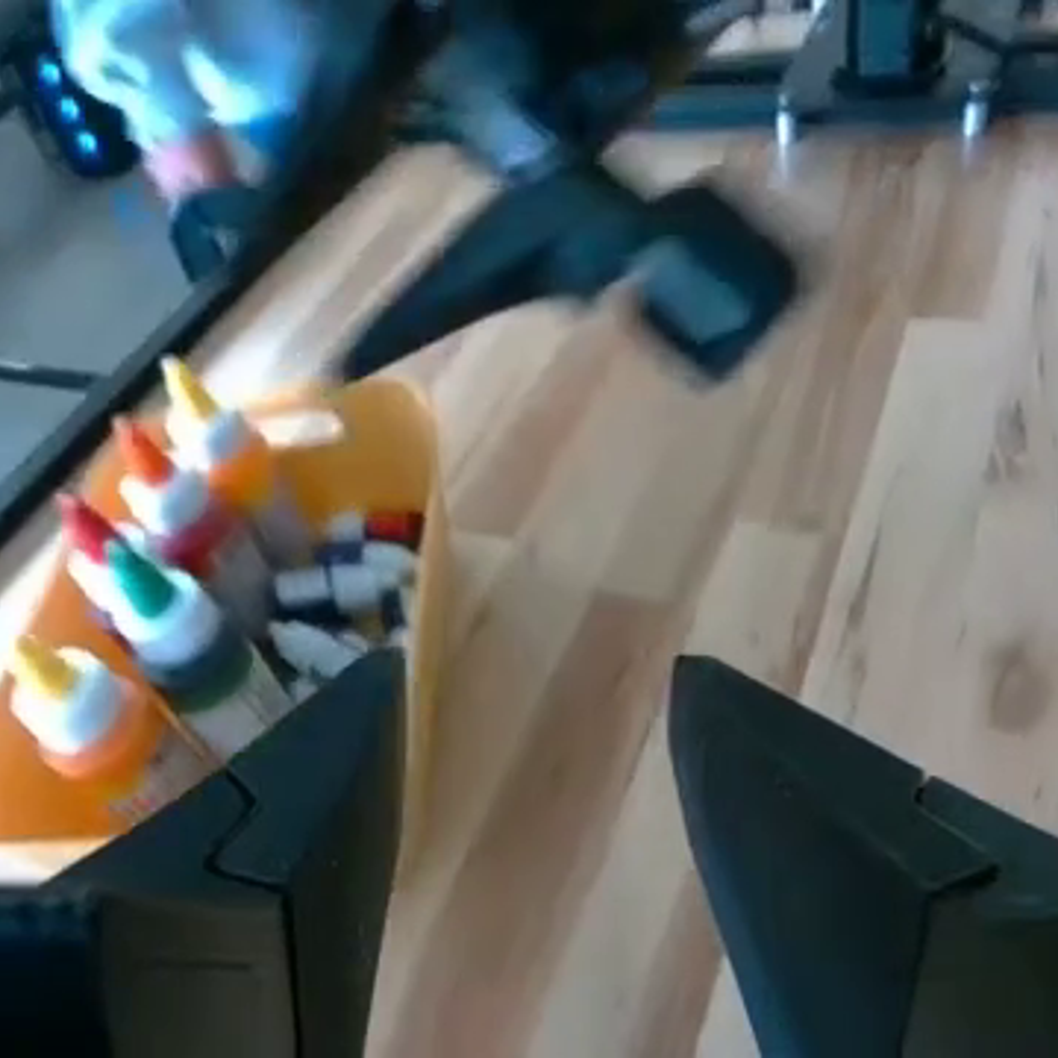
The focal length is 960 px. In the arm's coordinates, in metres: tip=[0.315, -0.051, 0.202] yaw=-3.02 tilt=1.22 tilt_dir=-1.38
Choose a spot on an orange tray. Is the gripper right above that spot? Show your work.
Orange tray: at (354, 436)
Where the gripper would land: below the image
Offset right in the image ≈ -0.085 m
Offset up in the image ≈ 0.261 m
Image right, in the arm's axes = (cos(yaw), sin(yaw)) = (cos(-3.02), sin(-3.02)) = (-0.993, -0.121)
Image up, in the arm's axes = (-sin(yaw), cos(yaw)) = (0.121, -0.993)
Move = offset right × image right + offset up × image up = -0.085 × (-0.993, -0.121) + 0.261 × (0.121, -0.993) = (0.116, -0.249) m
Target = tip + move = (0.315, -0.051) + (0.116, -0.249) = (0.431, -0.300) m
Length of the move = √(0.116² + (-0.249)²) = 0.275 m
Lined up (within 0.02 m)? 0.275 ≥ 0.02, so no
